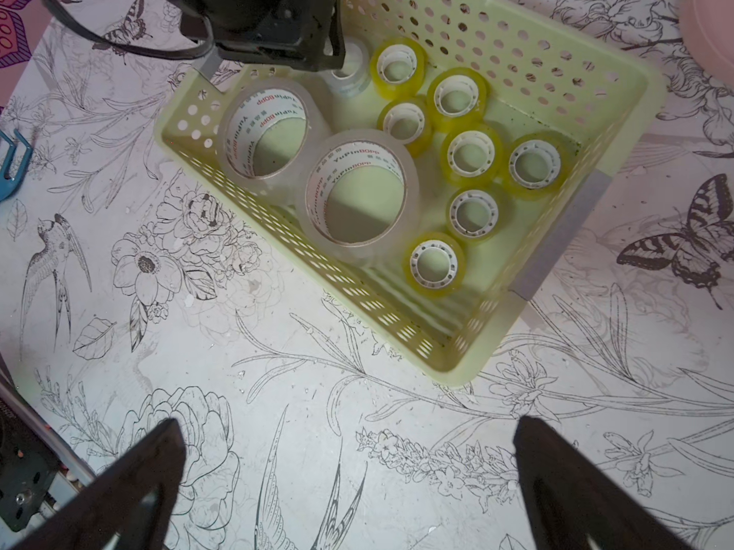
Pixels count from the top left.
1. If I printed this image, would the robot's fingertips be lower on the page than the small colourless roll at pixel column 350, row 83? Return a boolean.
True.
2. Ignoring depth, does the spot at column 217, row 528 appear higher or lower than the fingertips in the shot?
In the shot, the spot at column 217, row 528 appears lower than the fingertips.
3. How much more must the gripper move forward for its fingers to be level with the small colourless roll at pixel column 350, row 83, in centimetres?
It's 29.7 cm.
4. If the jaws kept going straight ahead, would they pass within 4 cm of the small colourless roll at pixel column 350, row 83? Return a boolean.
False
